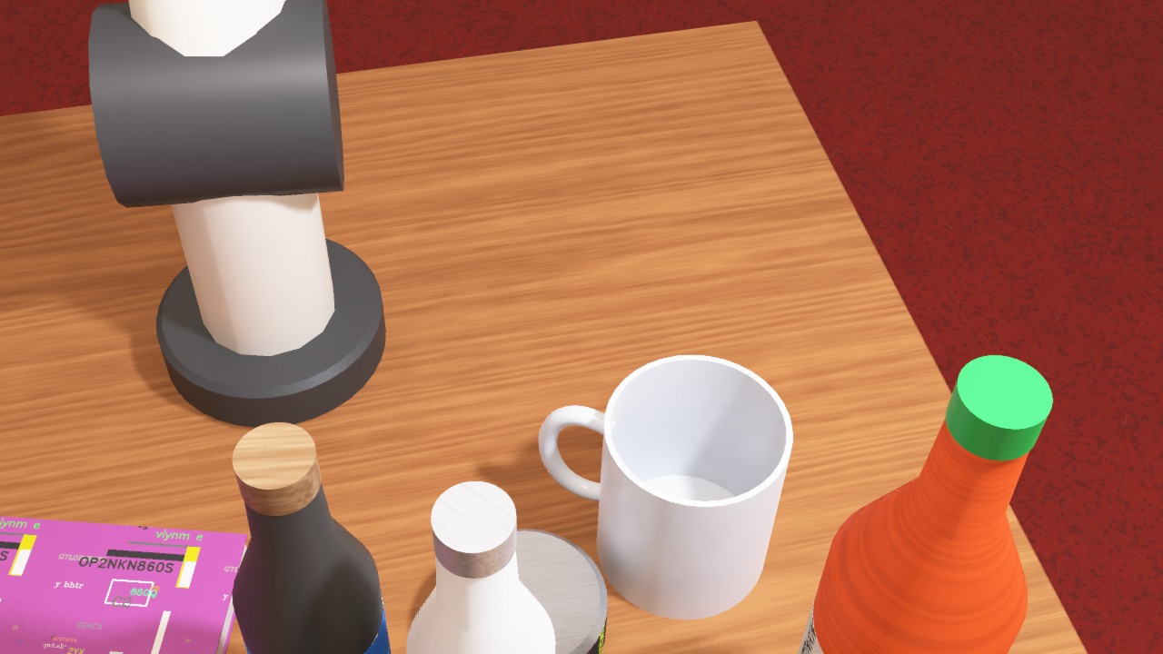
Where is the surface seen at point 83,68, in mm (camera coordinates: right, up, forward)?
(-737, 382, 2046)

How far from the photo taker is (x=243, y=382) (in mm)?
773

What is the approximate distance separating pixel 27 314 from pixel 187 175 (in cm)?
24.7

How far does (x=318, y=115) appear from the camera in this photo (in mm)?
653

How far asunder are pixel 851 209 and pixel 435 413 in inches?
12.62

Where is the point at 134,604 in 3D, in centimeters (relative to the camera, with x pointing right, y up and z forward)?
(-22.6, -14.0, 70.0)

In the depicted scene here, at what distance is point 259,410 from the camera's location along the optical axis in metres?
0.779

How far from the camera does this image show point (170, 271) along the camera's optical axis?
874mm

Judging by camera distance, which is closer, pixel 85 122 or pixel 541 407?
pixel 541 407

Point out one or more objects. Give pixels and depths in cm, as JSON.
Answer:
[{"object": "mug", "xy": [690, 456], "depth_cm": 76.3}]

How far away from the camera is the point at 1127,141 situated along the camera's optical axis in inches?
78.81

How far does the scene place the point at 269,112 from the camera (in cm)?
65.0

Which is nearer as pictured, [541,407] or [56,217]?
[541,407]

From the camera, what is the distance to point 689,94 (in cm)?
100.2

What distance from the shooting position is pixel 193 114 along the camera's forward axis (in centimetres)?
64.6

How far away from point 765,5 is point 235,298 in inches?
62.93

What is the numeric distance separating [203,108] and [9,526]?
255mm

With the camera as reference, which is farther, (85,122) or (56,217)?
(85,122)
